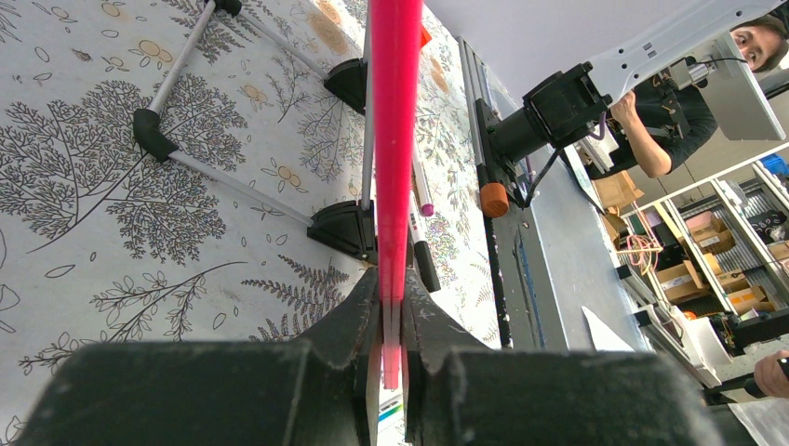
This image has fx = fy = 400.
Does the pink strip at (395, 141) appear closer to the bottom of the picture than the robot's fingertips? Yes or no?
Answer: No.
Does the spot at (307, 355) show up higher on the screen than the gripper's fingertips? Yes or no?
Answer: No.
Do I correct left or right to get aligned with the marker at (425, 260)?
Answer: Right.
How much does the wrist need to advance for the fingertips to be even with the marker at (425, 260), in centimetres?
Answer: Approximately 9.5 cm.
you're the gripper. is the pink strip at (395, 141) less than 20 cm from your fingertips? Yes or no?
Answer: Yes.
